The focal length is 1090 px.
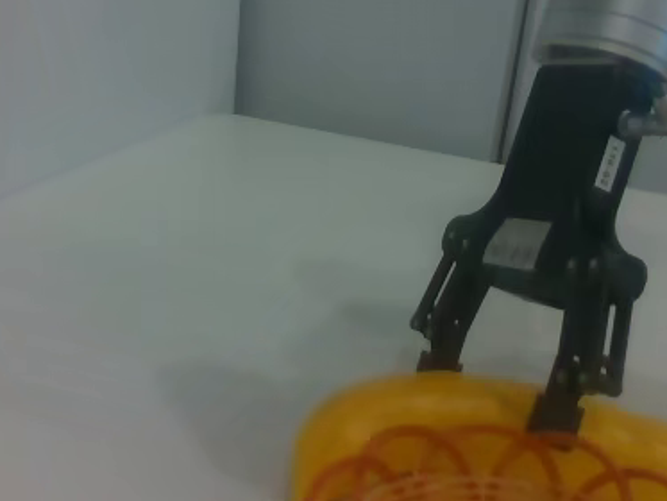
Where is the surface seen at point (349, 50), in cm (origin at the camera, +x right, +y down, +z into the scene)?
(1.6, -19.1, 103.8)

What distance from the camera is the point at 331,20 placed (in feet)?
3.40

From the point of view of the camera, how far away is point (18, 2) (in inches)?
28.63

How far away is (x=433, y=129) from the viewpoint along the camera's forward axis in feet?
3.38

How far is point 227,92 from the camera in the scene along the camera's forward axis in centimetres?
106.8

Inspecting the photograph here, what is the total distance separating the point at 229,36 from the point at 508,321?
50.4 centimetres

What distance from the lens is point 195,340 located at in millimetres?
587

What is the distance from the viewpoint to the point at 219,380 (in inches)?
21.62

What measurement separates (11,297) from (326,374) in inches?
7.45

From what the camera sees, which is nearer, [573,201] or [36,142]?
[573,201]

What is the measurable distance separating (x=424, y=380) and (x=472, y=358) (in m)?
0.14

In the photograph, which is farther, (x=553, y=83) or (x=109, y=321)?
(x=109, y=321)

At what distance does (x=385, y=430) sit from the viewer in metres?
0.44

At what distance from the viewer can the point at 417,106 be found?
1.03 m

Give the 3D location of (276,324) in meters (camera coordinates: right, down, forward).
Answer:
(-0.032, 0.042, 0.617)

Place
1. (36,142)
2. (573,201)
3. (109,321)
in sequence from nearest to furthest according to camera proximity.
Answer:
(573,201), (109,321), (36,142)

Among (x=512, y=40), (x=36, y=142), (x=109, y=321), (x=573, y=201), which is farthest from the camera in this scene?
(x=512, y=40)

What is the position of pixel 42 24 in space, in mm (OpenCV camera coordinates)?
(-207, -161, 757)

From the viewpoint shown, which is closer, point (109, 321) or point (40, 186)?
point (109, 321)

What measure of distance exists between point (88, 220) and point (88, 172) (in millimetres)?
113

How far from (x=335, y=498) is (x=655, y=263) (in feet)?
1.39

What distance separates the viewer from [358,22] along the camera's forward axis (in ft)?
3.37

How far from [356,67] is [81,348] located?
1.805 ft
